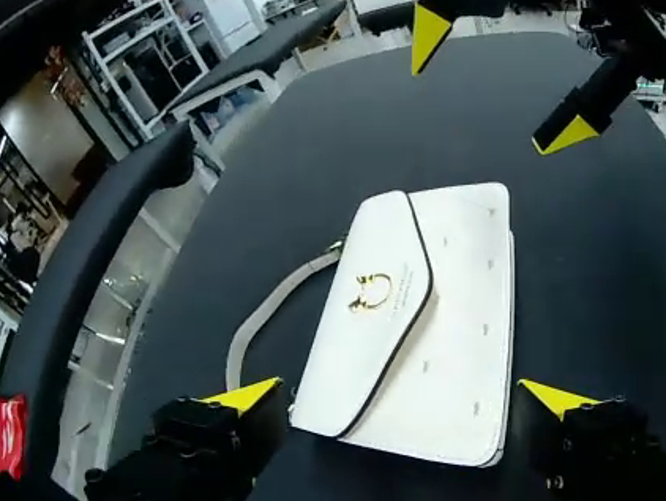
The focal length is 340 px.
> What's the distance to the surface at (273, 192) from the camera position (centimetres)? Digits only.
47
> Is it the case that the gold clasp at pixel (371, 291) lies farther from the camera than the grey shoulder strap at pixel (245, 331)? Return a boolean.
false
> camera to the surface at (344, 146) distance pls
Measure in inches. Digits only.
19
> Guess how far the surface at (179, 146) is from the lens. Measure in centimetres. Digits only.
106
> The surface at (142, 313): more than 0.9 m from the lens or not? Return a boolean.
true
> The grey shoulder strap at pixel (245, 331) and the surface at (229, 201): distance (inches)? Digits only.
10
